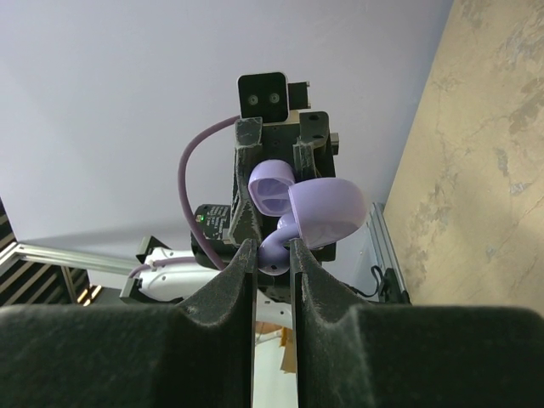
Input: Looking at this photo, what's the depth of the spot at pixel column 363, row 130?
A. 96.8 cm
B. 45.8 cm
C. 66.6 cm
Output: C
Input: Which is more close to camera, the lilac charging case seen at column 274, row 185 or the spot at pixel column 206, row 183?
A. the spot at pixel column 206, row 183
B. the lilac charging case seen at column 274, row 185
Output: B
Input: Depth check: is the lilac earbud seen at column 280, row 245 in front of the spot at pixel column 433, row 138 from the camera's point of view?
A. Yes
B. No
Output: A
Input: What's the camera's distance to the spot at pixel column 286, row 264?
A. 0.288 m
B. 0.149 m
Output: B
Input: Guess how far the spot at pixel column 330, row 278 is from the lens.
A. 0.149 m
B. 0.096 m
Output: B
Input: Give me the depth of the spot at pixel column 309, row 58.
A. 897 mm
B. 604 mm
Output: B
